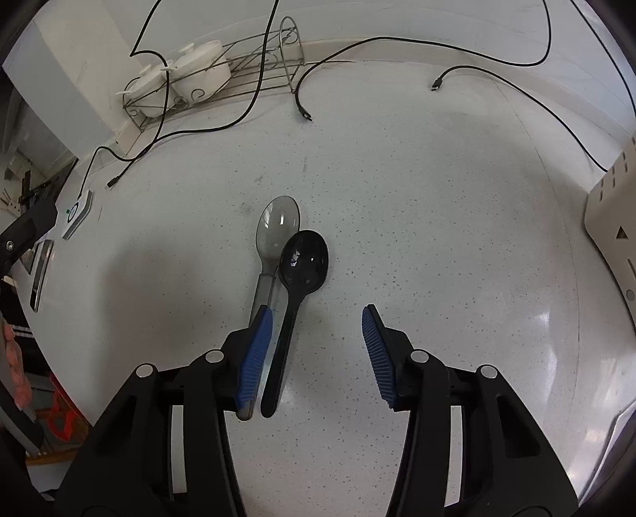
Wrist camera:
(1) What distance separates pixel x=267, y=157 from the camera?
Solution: 22.1 centimetres or so.
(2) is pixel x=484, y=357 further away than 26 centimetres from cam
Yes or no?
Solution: no
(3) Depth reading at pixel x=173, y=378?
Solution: It's about 6.8 centimetres away.
